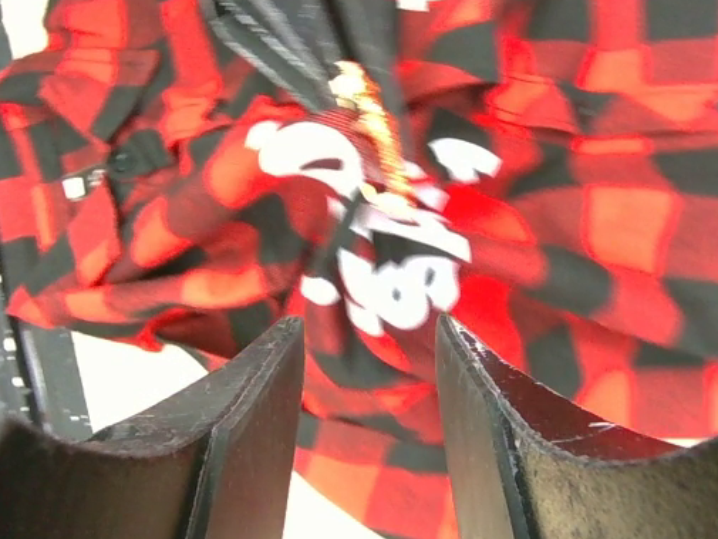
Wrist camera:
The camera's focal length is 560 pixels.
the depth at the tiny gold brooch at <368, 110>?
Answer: Estimated at 0.17m.
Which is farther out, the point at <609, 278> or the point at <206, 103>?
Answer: The point at <206, 103> is the farther one.
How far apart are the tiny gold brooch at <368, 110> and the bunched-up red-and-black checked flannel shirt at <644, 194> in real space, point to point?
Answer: It comes to 0.16m.
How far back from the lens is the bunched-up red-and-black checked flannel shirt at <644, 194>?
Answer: Somewhere near 0.26m.
